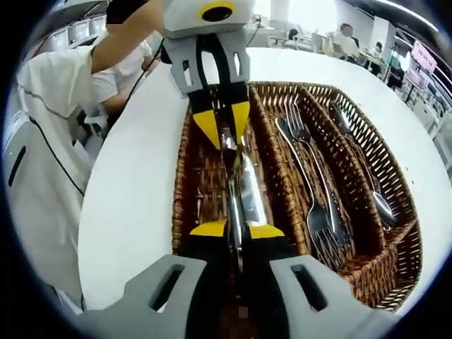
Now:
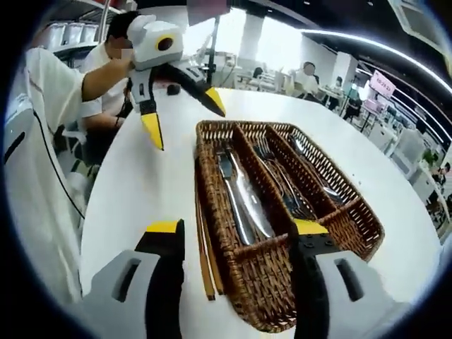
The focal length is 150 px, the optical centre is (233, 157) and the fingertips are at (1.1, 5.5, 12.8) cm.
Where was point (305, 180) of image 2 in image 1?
[351, 181]
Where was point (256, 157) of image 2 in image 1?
[274, 138]
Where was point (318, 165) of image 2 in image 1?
[370, 153]
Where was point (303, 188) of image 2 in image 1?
[346, 195]
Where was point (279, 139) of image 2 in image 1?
[317, 108]
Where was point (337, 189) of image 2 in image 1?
[391, 198]
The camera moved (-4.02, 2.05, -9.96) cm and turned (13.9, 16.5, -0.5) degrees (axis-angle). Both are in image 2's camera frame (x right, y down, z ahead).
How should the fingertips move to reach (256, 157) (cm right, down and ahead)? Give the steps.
Same point in image 1: (274, 138)
Lens distortion: small
Corrected for the turn = (274, 138) rotated by (-13.9, -16.5, 0.5) degrees = (230, 175)
Shift in x = 230 − 256 = -26 px
Pixels from centre = 230 − 233 = -3 px
Depth = (focal length × move right − pixels from centre × move ahead) / shift = (150 × (-4.02) − (-3) × (-9.96)) / (-26) = (-603 − 29.88) / (-26) = -632.88 / (-26) = 24.3 cm
Right of the camera = (x − centre x) × depth / focal length = (256 − 233) × 24.3 / 150 = 3.7 cm
Down from the camera = (y − centre y) × depth / focal length = (157 − 157) × 24.3 / 150 = 0.0 cm
Offset = (right, down, depth) − fingertips = (3.7, 0.0, 24.3) − (1.1, 5.5, 12.8) = (2.6, -5.5, 11.5) cm
Between the fingers? no
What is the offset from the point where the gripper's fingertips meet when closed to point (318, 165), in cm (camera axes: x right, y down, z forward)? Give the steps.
Same point in image 1: (370, 153)
Lens distortion: too large to triangulate
Estimated depth ≈ 30.0 cm
Right of the camera ≈ 19.4 cm
Down from the camera ≈ 1.7 cm
Offset = (right, down, depth) − fingertips = (19.4, 1.7, 30.0) − (1.1, 5.5, 12.8) = (18.3, -3.8, 17.2) cm
Between the fingers? no
